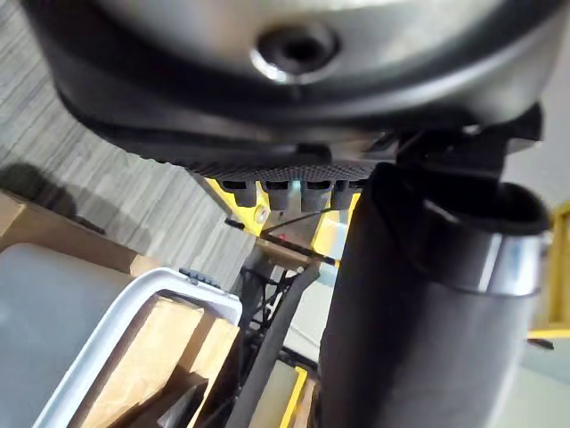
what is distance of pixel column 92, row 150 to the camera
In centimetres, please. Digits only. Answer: 79.3
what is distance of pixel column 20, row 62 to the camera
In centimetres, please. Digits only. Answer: 57.0
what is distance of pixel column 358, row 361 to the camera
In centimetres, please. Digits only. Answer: 6.2
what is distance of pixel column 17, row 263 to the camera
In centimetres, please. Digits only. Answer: 44.8
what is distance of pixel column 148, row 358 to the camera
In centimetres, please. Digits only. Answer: 41.6
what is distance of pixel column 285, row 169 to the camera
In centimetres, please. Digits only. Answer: 7.7
